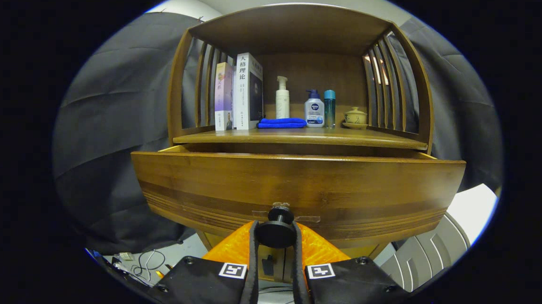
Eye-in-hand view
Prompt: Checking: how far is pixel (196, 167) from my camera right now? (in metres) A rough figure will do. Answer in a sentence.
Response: Relative to the camera, pixel (196, 167) sits at a depth of 0.17 meters.

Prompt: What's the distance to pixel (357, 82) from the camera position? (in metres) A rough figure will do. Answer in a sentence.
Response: Along the camera's viewing axis, pixel (357, 82) is 0.47 meters out.

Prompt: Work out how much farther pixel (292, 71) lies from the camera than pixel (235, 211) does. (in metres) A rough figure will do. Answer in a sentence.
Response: The depth gap between pixel (235, 211) and the farther pixel (292, 71) is 0.35 meters.

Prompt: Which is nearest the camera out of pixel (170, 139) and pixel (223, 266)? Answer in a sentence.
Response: Checking pixel (170, 139) against pixel (223, 266), the one with less depth is pixel (223, 266).

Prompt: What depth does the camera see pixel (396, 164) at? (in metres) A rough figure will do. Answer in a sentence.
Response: In this image, the depth of pixel (396, 164) is roughly 0.13 meters.

